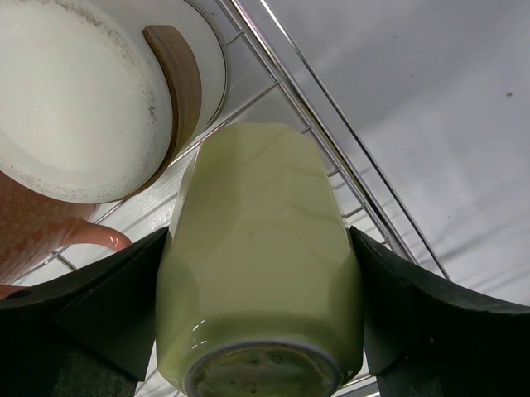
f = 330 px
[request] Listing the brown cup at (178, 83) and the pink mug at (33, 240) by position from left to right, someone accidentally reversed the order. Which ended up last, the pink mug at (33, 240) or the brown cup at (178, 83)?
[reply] the pink mug
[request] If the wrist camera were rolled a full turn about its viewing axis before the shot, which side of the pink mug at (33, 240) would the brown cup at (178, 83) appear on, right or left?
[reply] right
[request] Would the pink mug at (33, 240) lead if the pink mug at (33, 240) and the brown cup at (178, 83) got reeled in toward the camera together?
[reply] no
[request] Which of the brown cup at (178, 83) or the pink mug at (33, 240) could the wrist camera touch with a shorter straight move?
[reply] the brown cup
